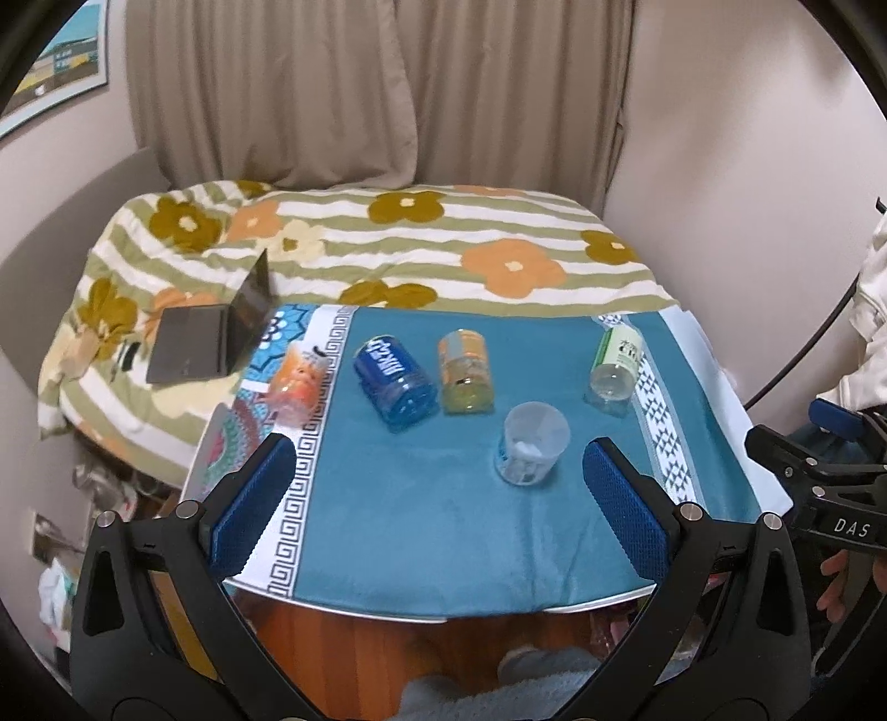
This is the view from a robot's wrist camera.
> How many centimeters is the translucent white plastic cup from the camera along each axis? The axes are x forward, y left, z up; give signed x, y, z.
[27.9, -7.5, -10.0]
